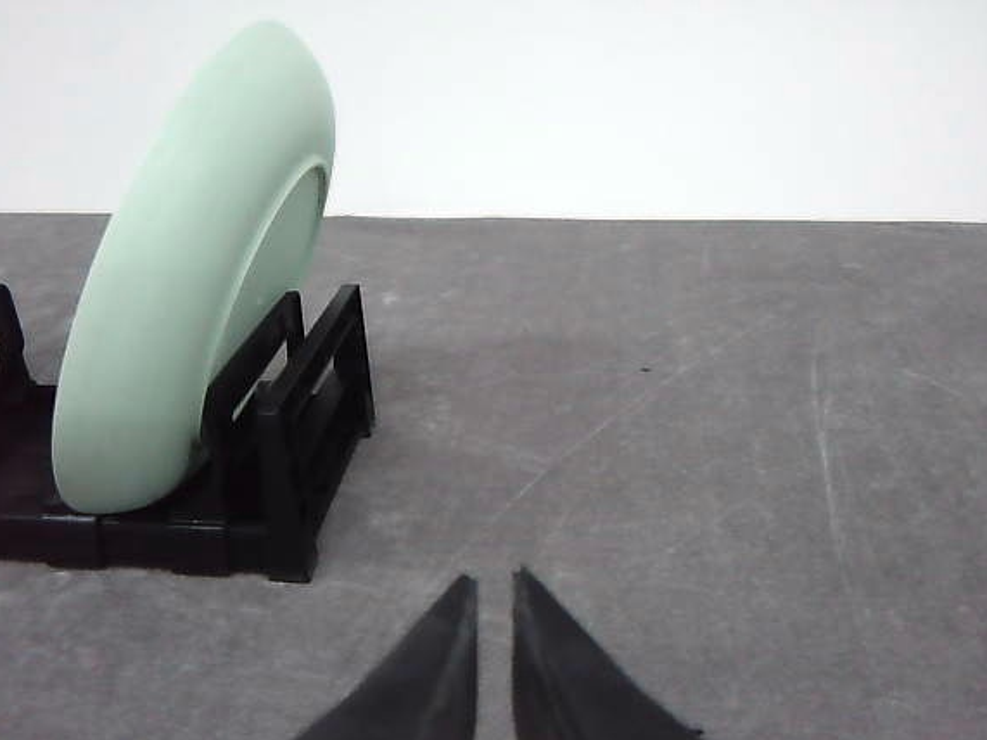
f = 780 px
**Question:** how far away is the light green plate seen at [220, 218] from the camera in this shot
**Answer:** 234 mm

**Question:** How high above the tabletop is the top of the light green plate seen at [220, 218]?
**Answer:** 183 mm

